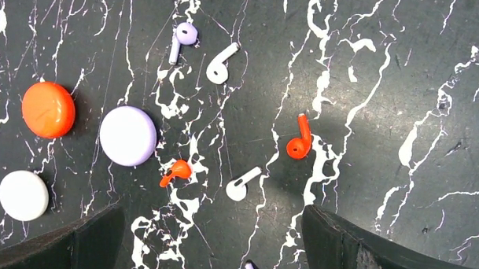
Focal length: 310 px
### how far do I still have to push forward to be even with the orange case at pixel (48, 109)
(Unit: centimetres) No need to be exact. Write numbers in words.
thirteen centimetres

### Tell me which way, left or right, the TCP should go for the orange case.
left

